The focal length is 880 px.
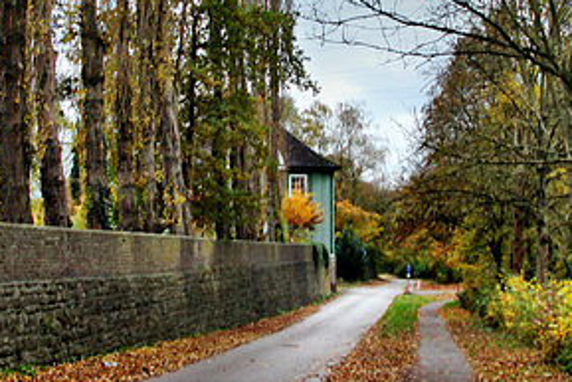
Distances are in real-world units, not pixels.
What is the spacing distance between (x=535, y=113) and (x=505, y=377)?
6.58 meters

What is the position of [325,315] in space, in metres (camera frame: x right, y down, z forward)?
(1.38, 4.35, 31.28)

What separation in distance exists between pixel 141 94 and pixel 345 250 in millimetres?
42420

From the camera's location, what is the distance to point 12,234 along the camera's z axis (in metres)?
13.0

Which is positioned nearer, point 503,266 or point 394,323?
point 394,323

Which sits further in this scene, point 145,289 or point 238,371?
point 145,289

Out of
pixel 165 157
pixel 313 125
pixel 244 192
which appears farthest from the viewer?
pixel 313 125

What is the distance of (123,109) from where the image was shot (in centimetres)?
1999

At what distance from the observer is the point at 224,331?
23.8 metres

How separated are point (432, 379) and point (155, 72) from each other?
11247mm

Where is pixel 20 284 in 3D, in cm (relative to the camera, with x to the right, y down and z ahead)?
(-399, 139, 1321)

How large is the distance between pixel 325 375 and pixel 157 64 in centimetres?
1000

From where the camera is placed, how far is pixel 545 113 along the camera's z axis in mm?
18814

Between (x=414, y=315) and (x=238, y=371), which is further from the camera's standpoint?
(x=414, y=315)

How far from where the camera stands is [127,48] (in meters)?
20.2

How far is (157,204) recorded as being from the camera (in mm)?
23354

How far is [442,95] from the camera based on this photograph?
27.2 metres

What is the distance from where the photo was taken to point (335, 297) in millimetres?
45332

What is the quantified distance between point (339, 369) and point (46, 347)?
15.7ft

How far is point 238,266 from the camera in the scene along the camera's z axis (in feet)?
87.5

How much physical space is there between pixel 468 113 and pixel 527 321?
9.32 m

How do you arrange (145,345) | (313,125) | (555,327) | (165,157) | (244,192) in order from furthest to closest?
(313,125)
(244,192)
(165,157)
(145,345)
(555,327)

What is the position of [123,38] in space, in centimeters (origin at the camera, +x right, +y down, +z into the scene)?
(-378, -354, 2011)
